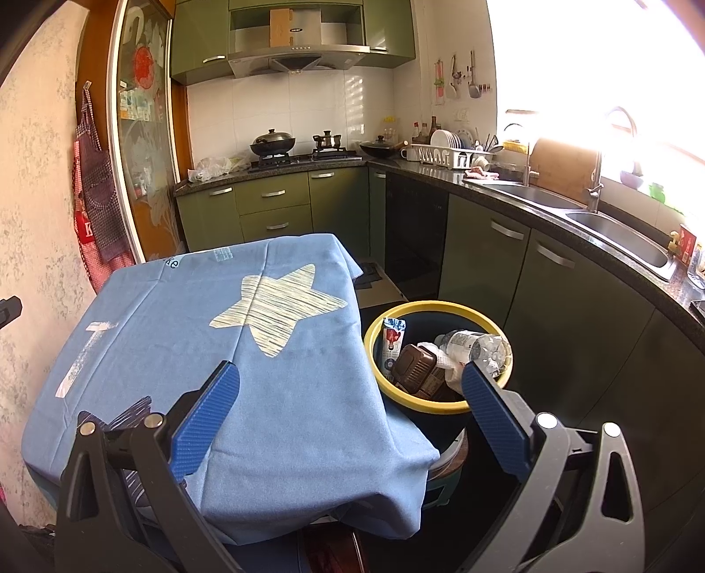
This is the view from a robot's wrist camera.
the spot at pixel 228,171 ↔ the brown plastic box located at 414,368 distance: 1.91 meters
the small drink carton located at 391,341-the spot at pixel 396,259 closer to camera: The small drink carton located at 391,341
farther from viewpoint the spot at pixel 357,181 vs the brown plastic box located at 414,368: The spot at pixel 357,181
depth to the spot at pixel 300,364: 0.31 meters
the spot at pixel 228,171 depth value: 1.70 meters
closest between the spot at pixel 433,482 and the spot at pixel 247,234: The spot at pixel 433,482
